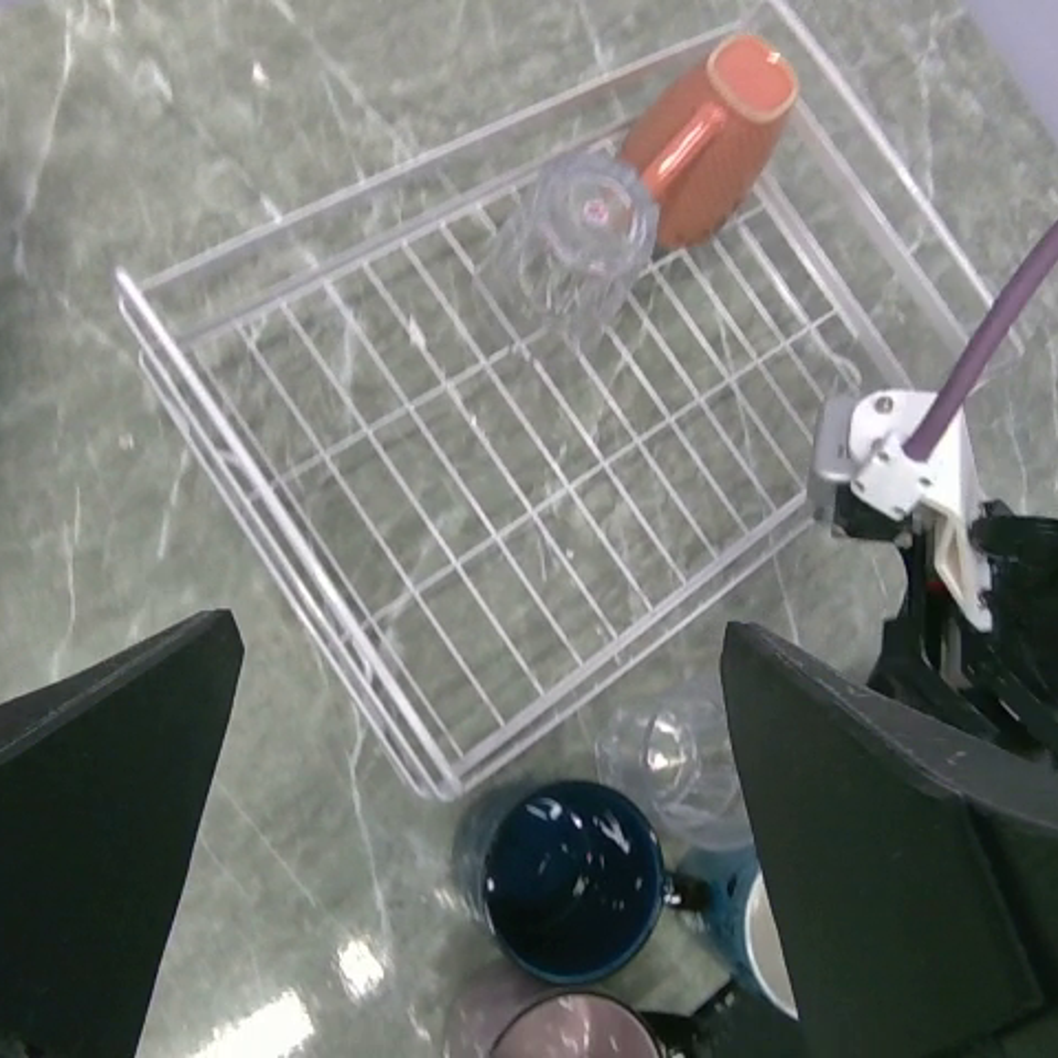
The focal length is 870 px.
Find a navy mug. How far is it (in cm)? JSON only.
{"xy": [567, 880], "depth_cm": 45.0}
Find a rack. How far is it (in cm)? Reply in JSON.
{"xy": [488, 512], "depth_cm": 51.3}
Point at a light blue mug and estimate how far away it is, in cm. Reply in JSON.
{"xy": [739, 924], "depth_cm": 39.3}
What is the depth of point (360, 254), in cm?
52.9
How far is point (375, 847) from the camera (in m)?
0.453
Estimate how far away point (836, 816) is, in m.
0.098
